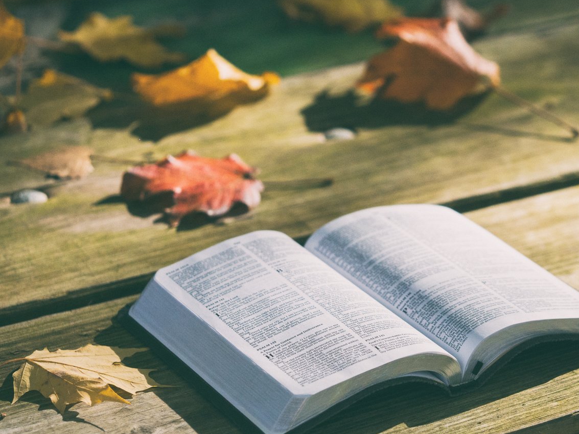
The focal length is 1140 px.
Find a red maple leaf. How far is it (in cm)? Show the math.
Pixel: (194, 185)
Endpoints: (121, 185), (262, 185)
Size in the image = 262 - 121 = 141 px
True size ~ 9.5 cm
Depth = focal length * true size / size in the image = 1140 * 9.5 / 141 = 76.8 cm
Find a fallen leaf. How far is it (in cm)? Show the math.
Pixel: (203, 86)
Endpoints: (134, 88), (279, 80)
Size in the image = sqrt((279 - 134)**2 + (88 - 80)**2) = 145 px
True size ~ 11.4 cm
Depth = focal length * true size / size in the image = 1140 * 11.4 / 145 = 89.6 cm
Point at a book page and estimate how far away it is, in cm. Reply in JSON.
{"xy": [444, 273], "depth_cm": 64.9}
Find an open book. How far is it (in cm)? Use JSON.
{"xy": [357, 310], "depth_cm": 61.4}
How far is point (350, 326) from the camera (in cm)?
60.1
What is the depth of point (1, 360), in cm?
62.6
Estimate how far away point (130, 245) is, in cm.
72.5
